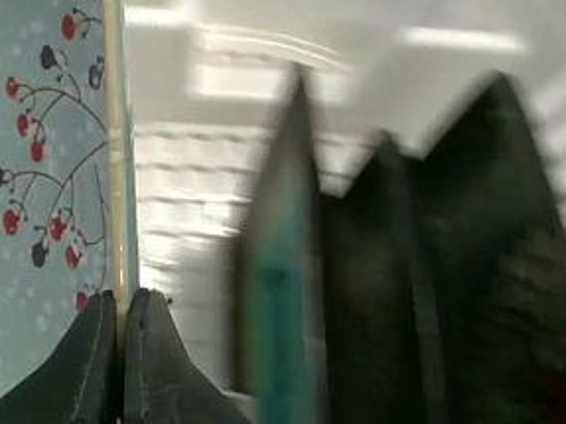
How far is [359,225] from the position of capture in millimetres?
341

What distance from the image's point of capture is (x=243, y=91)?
0.479 meters

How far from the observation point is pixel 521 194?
0.344 meters

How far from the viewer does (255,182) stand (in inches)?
16.12

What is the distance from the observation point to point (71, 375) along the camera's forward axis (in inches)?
3.80

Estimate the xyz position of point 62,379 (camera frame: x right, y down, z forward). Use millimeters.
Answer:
(-28, 21, 95)

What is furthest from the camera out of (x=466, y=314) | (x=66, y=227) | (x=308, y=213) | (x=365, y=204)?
(x=466, y=314)

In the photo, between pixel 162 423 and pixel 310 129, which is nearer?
pixel 162 423

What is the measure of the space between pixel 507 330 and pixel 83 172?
0.793ft

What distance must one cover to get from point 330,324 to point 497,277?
12.3 centimetres

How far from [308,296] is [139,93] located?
0.760ft

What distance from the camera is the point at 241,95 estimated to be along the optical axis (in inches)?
18.83

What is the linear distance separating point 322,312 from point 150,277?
0.689 feet

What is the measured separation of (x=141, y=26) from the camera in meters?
0.403

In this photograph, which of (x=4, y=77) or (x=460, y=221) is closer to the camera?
(x=4, y=77)

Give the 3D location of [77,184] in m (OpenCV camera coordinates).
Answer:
(-0.048, -0.006, 0.178)

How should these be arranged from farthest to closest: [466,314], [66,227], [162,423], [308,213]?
[466,314]
[308,213]
[66,227]
[162,423]

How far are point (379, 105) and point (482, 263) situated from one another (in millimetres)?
155

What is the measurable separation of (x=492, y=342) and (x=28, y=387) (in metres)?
0.312

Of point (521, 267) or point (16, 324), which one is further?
point (521, 267)

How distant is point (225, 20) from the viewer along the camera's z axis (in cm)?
48.6

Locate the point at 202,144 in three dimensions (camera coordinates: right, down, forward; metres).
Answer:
(-0.052, -0.042, 0.491)

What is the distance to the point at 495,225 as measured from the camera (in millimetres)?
364
